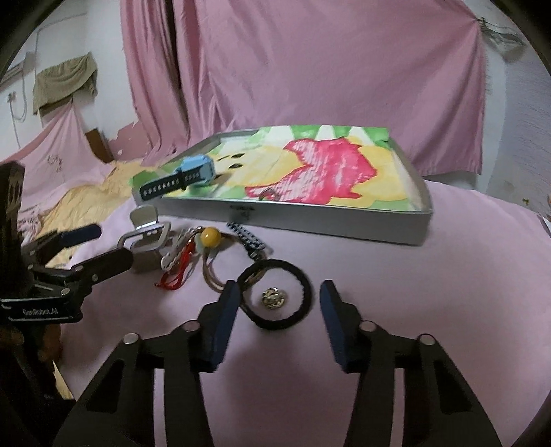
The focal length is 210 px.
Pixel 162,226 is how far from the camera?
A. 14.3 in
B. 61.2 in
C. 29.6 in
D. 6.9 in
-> D
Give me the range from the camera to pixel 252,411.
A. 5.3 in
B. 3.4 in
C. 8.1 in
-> B
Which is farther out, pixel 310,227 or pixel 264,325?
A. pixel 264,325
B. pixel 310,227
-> B
